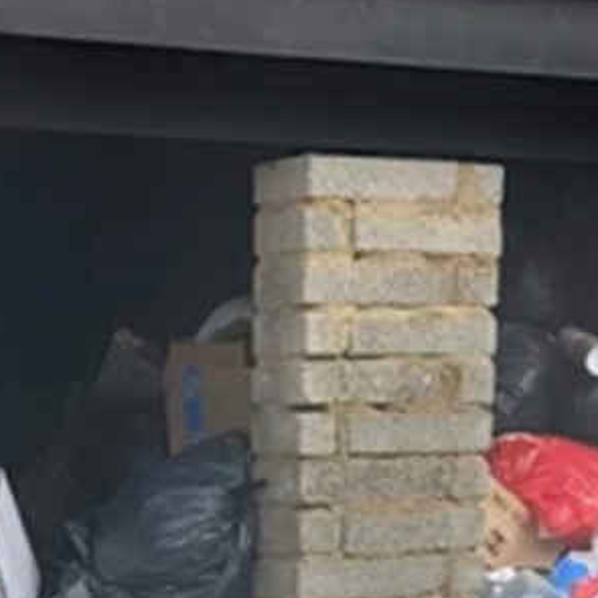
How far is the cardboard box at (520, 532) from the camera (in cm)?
607.8
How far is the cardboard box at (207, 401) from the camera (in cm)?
603.1
